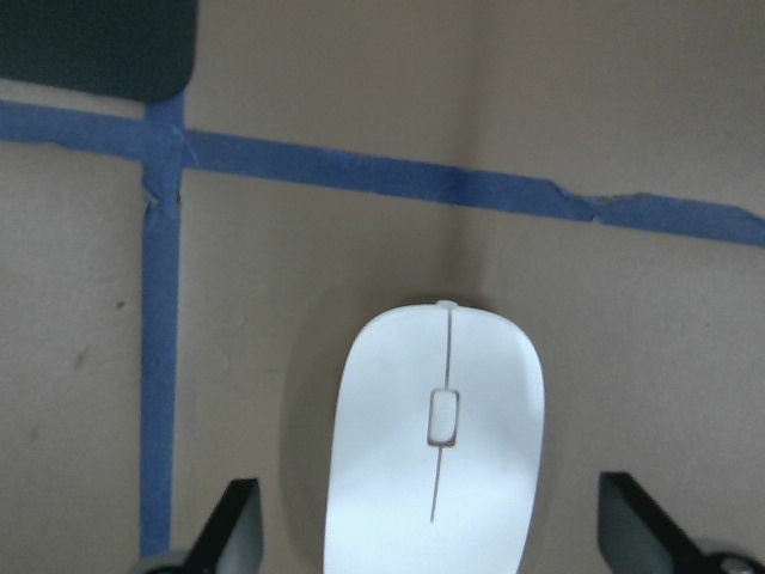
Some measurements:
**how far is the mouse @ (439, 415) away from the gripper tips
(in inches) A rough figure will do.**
1 in

